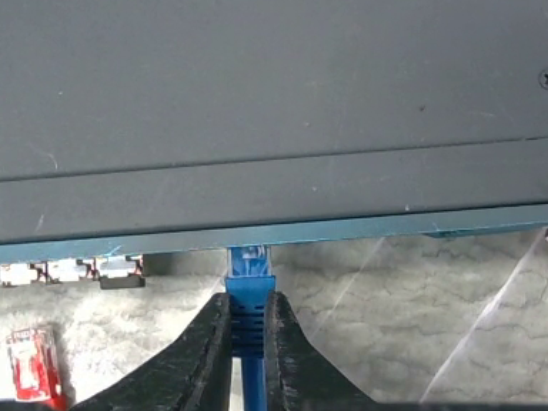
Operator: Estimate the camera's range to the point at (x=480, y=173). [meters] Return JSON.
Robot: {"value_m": 0.137}
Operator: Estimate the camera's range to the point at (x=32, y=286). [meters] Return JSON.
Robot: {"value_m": 0.179}
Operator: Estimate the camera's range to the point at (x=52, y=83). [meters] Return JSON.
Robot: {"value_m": 0.142}
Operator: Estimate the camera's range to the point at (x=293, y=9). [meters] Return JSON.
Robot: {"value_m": 0.144}
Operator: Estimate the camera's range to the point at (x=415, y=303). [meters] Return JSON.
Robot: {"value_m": 0.176}
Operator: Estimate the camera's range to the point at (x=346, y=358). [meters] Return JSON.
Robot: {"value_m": 0.174}
